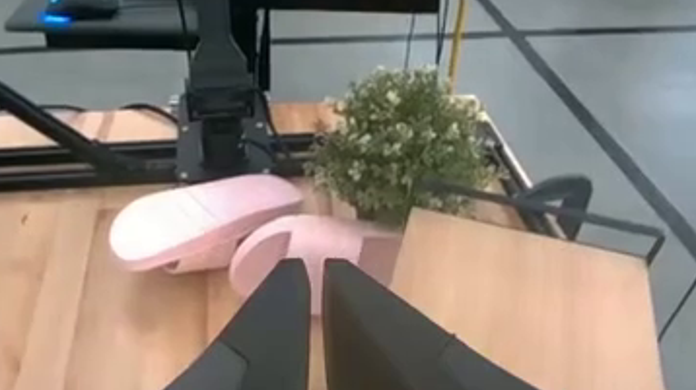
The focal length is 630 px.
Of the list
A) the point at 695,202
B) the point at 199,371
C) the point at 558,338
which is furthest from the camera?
the point at 695,202

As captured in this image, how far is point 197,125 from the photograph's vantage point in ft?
2.88

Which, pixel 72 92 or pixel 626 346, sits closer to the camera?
pixel 626 346

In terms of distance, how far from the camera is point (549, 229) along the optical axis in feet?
2.52

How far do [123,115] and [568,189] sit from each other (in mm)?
632

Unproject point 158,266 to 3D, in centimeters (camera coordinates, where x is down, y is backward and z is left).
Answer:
(8.2, -70.2, 21.7)

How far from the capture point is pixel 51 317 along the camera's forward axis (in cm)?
63.6

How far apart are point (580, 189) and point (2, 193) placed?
738mm

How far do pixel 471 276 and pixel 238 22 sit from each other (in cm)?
69.5

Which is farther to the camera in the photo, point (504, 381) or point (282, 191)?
point (282, 191)

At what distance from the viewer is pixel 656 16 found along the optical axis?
344.8 centimetres

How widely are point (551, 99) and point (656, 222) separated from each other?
752 mm

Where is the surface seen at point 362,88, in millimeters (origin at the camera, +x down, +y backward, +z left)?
(-109, -649, -12)

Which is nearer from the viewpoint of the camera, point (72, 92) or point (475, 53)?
point (72, 92)

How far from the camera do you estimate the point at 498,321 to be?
0.50 metres

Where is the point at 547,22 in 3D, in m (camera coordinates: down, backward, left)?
(-0.880, -3.329, -0.992)

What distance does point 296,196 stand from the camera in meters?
0.78

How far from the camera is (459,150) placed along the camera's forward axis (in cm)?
62.7

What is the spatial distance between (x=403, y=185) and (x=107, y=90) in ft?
7.21

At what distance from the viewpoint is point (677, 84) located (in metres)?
2.92

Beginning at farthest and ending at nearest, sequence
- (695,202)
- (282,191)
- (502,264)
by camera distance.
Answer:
1. (695,202)
2. (282,191)
3. (502,264)

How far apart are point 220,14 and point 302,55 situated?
222.8cm

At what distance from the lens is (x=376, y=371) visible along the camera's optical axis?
74 mm
